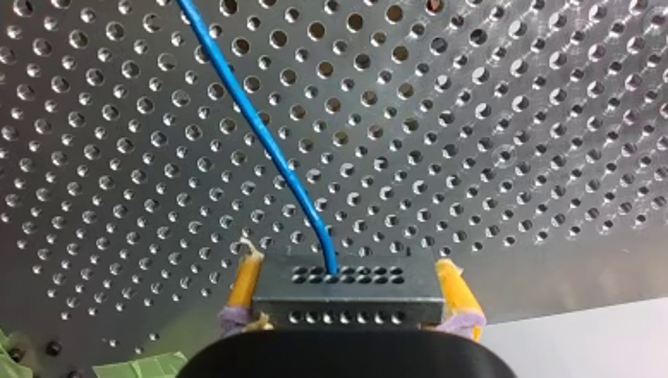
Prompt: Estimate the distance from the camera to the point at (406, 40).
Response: ~268 mm.

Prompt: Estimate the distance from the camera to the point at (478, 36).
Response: ~271 mm.

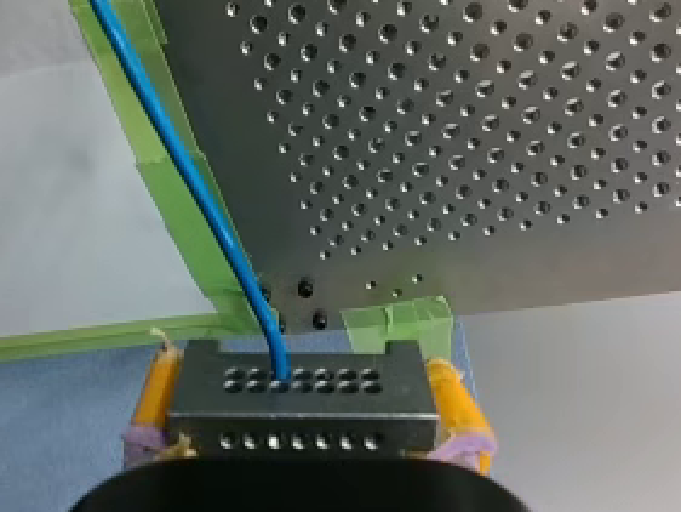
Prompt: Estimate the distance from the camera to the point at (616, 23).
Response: ~351 mm.

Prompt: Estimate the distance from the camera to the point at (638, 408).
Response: ~700 mm.

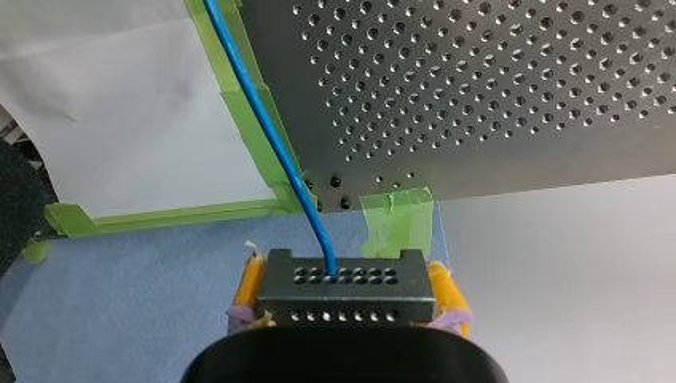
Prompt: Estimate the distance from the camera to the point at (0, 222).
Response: ~486 mm.

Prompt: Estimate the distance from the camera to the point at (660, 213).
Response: ~645 mm.

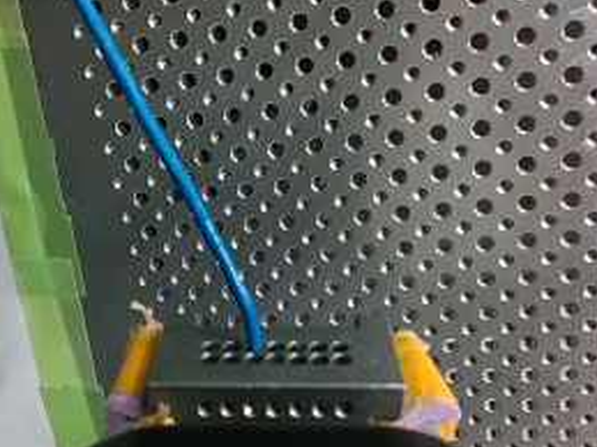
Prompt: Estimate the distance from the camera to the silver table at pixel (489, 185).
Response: ~349 mm.

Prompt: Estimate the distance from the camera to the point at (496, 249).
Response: ~361 mm.

